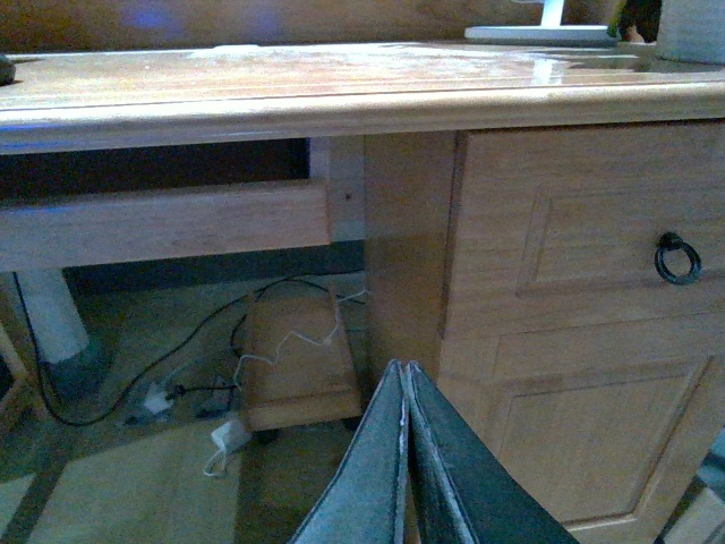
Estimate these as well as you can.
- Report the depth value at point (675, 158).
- Depth: 36.1 centimeters.
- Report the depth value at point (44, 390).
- Depth: 115.6 centimeters.
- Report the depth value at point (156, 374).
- Depth: 124.3 centimeters.
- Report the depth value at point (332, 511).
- Depth: 6.1 centimeters.
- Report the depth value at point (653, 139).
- Depth: 35.0 centimeters.
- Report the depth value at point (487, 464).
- Depth: 7.0 centimeters.
